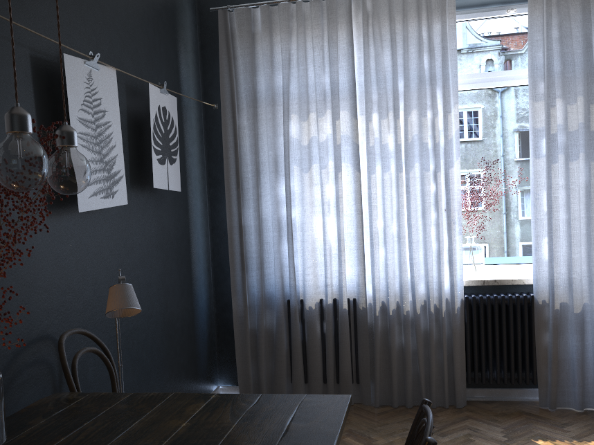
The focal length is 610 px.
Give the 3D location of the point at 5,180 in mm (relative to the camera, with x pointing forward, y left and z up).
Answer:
(1248, 594, 86)

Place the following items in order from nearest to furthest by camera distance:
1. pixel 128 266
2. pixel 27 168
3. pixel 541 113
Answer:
pixel 27 168
pixel 128 266
pixel 541 113

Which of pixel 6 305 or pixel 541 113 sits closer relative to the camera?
pixel 6 305

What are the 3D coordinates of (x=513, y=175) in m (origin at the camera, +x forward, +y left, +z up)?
(4.34, -1.52, 0.33)

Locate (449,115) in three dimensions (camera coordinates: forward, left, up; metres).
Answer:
(4.00, -0.98, 0.69)

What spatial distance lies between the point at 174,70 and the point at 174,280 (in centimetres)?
137

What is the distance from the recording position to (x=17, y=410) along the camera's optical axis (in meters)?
2.26

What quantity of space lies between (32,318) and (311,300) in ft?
7.12

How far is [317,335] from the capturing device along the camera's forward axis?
423 cm

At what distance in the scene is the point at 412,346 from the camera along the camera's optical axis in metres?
4.12

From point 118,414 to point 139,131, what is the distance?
74.1 inches

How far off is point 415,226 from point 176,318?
1.66m

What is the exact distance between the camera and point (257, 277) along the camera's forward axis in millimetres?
4289

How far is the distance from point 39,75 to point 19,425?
1.41 m

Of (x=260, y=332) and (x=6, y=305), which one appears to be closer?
(x=6, y=305)

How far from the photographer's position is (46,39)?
260cm

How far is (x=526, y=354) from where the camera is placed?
400 cm

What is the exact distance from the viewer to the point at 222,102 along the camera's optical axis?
4.29m

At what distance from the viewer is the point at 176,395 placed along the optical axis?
216cm

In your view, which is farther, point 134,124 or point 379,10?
point 379,10

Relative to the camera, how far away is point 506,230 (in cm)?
436

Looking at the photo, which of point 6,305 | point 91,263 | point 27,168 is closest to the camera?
point 27,168

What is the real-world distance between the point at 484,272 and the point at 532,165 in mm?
782
